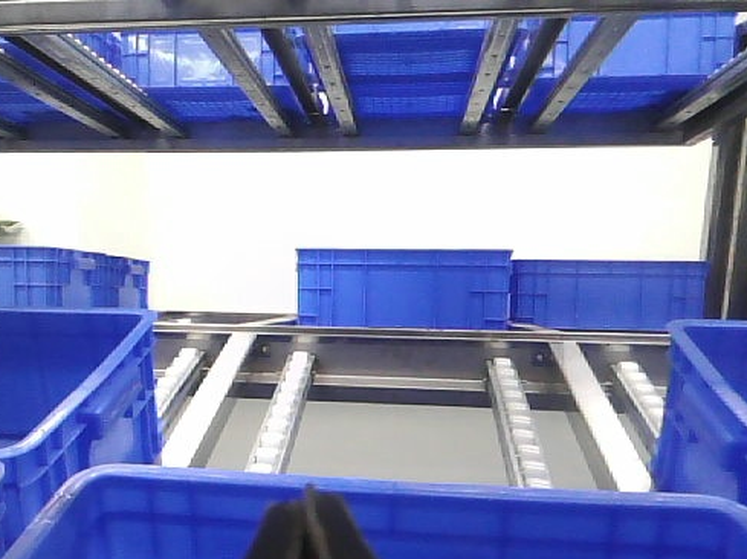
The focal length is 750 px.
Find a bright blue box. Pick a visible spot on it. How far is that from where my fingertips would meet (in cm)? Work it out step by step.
Where the fingertips would meet: at (309, 555), depth ≈ 11.7 cm
Bright blue box: at (408, 289), depth ≈ 150.7 cm
Ahead = object depth - fingertip depth = 150.7 - 11.7 = 139.0 cm
Right of the fingertips ≈ 23.5 cm
Down from the fingertips ≈ -15.2 cm
Total distance = √(ahead² + right² + down²) = √(139.0² + 23.5² + (-15.2)²) = 141.8 cm
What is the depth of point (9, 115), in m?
2.05
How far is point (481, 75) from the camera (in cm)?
151.0
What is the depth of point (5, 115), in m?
2.05
